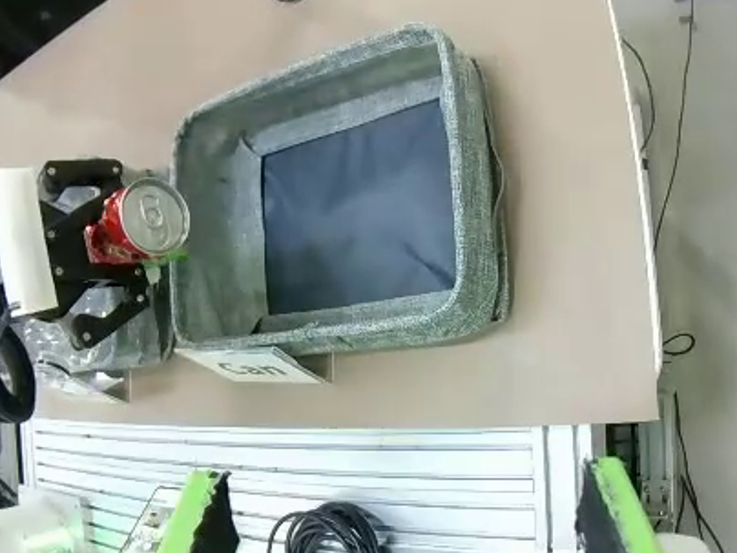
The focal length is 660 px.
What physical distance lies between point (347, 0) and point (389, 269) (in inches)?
10.83

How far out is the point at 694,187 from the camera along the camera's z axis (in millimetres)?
1217

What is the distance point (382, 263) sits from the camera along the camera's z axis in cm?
55.0

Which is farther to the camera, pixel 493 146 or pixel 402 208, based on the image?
pixel 402 208

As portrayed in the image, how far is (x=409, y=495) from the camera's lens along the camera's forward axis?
66.8 cm

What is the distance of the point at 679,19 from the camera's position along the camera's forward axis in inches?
49.12

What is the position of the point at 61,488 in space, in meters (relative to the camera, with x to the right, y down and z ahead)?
(-0.547, 0.370, 1.038)

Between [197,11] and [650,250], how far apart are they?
0.590m

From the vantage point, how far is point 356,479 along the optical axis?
70.8 centimetres

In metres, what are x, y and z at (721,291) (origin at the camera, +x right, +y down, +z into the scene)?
(0.694, 0.026, 1.169)

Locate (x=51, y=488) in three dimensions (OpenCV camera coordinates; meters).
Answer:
(-0.575, 0.378, 1.055)

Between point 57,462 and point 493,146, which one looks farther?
point 57,462

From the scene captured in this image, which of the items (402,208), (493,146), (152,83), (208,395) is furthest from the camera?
(152,83)

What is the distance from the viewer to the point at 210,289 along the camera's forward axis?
1.973ft

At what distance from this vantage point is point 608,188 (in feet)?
1.487

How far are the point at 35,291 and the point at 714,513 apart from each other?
125.8 cm

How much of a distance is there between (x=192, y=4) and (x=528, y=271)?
0.540 m

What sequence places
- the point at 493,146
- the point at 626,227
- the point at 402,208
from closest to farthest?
1. the point at 626,227
2. the point at 493,146
3. the point at 402,208

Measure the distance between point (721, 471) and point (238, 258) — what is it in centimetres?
103.7

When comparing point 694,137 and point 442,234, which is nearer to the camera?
point 442,234

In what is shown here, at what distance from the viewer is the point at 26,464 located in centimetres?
112.1

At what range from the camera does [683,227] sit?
4.009ft

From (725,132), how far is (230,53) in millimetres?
1009
